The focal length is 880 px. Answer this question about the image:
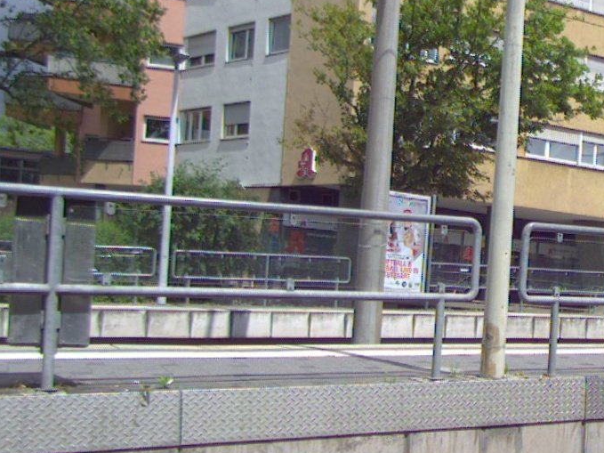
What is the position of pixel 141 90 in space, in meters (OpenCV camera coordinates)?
(-5.96, -5.03, 36.64)

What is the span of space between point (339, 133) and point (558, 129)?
34.8ft

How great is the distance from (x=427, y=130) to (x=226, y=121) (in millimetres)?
12138

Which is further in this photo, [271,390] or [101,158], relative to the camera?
[101,158]

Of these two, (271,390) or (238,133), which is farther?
(238,133)

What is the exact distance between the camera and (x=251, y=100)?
1291 inches

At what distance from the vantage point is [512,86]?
509 cm

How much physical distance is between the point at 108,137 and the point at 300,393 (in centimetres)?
3355

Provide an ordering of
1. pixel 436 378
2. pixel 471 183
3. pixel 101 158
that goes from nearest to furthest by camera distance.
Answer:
pixel 436 378 < pixel 471 183 < pixel 101 158

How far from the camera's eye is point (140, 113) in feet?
121

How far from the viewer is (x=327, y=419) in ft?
14.9

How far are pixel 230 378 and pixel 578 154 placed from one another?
29.8 m

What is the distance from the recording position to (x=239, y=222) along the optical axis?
83.1 feet

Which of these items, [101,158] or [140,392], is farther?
[101,158]

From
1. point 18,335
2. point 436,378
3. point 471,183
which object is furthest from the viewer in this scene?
point 471,183

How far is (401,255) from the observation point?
1683 cm

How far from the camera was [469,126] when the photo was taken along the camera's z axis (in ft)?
85.3

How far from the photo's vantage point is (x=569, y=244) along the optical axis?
119 ft

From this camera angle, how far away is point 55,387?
13.6 feet

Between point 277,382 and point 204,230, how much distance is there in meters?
21.0

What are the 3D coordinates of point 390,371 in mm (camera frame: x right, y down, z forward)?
(507, 796, 4997)

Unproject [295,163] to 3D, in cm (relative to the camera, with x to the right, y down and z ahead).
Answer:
(-9, -202, 3045)

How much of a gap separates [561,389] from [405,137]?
19827mm
